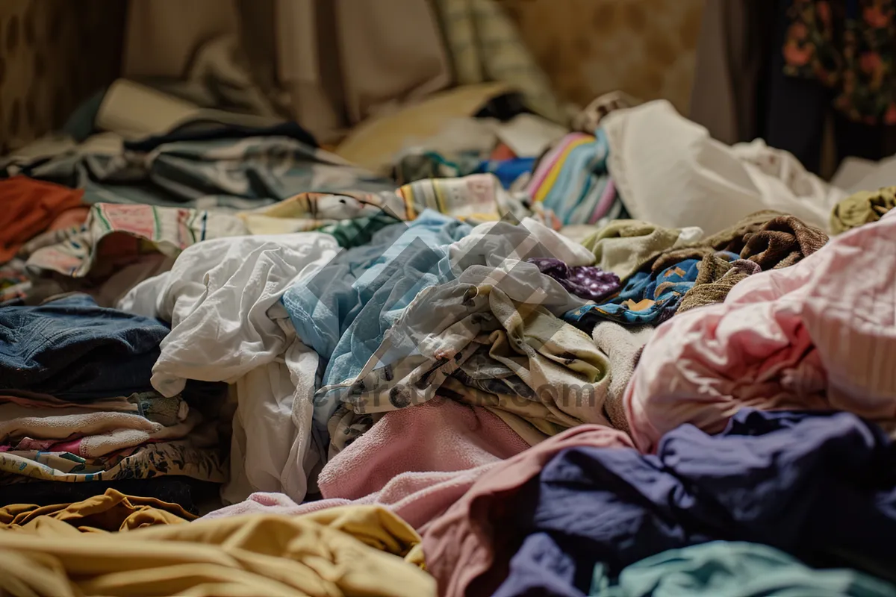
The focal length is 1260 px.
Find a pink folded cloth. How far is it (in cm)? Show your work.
Position in the image: (407, 463)
Endpoints: (205, 516), (511, 430)
Size in pixels = √((511 - 205)² + (516 - 430)²) = 318 px
True size ≈ 42.8 cm
Depth = focal length · true size / size in pixels = 1260 · 42.8 / 318 = 169.6 cm
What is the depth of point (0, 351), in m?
1.77
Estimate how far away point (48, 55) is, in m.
2.76
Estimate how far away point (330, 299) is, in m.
1.82
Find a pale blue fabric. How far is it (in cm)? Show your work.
Position in the image: (368, 297)
Endpoints: (314, 433), (438, 213)
Size in pixels = √((438 - 314)² + (433 - 213)²) = 253 px
True size ≈ 36.7 cm
Depth = focal length · true size / size in pixels = 1260 · 36.7 / 253 = 182.8 cm
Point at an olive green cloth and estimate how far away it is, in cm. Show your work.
Position in the image: (630, 245)
Endpoints: (586, 248), (698, 229)
Size in pixels = √((698 - 586)² + (248 - 229)²) = 114 px
True size ≈ 17.6 cm
Depth = focal length · true size / size in pixels = 1260 · 17.6 / 114 = 194.5 cm
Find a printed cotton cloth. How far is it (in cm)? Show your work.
Position in the image: (125, 237)
Endpoints: (24, 255), (236, 218)
Size in pixels = √((236 - 24)² + (255 - 218)²) = 215 px
True size ≈ 35.4 cm
Depth = focal length · true size / size in pixels = 1260 · 35.4 / 215 = 207.5 cm
